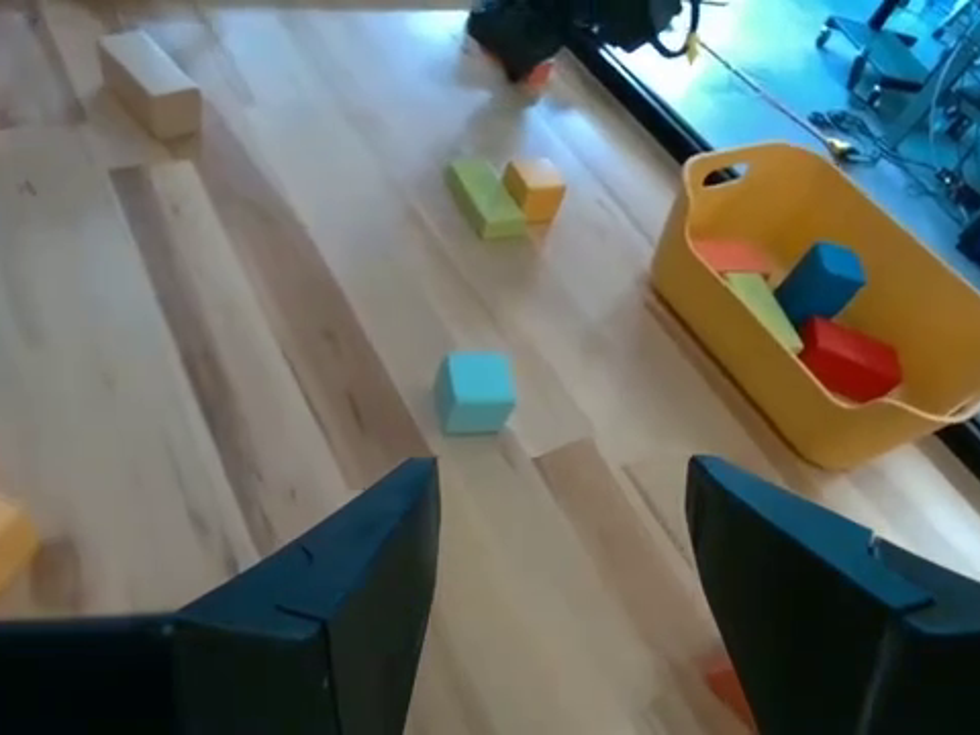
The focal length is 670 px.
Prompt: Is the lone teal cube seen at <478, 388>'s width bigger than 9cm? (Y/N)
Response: N

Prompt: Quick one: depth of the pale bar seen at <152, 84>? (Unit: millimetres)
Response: approximately 366mm

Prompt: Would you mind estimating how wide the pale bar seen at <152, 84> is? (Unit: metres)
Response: approximately 0.038m

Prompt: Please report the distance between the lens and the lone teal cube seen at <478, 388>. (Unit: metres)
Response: approximately 0.306m

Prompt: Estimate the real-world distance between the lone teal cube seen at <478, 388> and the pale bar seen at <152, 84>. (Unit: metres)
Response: approximately 0.256m

